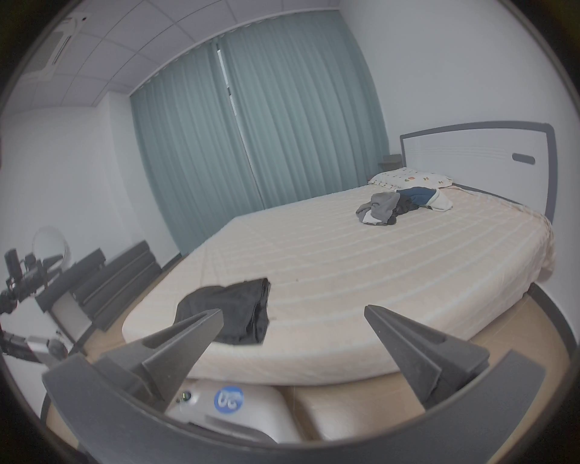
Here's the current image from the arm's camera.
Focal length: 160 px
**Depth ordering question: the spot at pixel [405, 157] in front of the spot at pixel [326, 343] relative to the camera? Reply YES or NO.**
NO

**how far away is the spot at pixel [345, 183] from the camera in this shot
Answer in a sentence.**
Looking through the camera, the spot at pixel [345, 183] is about 1.78 m away.

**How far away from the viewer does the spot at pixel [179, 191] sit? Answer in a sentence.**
The spot at pixel [179, 191] sits 1.88 m from the camera.

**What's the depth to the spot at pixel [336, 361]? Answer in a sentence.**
From the viewpoint of this photo, the spot at pixel [336, 361] is 0.26 m away.

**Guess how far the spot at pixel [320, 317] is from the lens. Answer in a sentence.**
The spot at pixel [320, 317] is at a depth of 0.34 m.

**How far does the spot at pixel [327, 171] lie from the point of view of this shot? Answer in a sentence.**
From where the picture was taken, the spot at pixel [327, 171] is about 1.73 m away.

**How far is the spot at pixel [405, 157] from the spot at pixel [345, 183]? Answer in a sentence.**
A string stretched from the spot at pixel [405, 157] to the spot at pixel [345, 183] would measure 0.74 m.

